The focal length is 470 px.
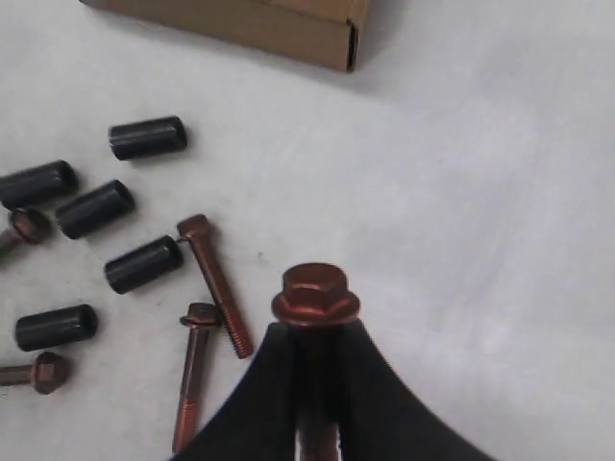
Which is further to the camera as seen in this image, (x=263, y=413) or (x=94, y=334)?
(x=94, y=334)

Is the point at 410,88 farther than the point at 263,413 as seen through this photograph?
Yes

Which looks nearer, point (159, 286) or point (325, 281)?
point (325, 281)

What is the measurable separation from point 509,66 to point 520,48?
0.011 meters

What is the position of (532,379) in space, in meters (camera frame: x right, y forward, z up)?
(0.110, 0.236, -0.084)

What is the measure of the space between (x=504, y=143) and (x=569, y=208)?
1.82 inches

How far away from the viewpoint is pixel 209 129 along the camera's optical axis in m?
0.249

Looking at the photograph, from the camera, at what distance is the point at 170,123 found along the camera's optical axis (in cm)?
23.3

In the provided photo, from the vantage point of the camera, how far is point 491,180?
0.243m

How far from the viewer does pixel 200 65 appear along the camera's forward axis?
250mm

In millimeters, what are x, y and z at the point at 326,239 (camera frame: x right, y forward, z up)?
(8, 244, -15)

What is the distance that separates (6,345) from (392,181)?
218mm

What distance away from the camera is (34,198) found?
0.781ft

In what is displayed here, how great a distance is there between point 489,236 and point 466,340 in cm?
5.4

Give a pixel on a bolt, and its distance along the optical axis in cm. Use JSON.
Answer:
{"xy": [316, 293], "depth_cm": 9.7}

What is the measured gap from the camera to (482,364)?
23.7 centimetres

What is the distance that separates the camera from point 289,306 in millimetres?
99

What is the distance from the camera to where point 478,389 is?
0.236 m
